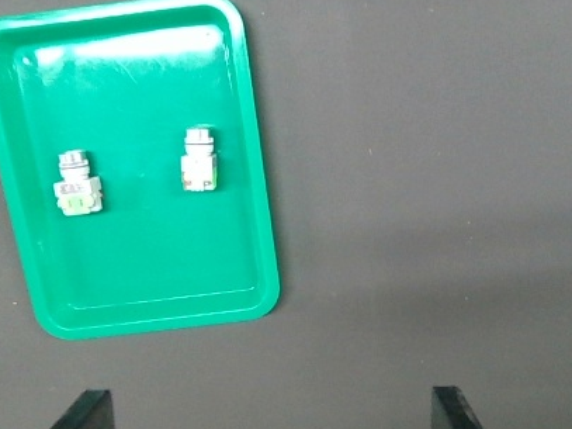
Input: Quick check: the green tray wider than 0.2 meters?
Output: yes
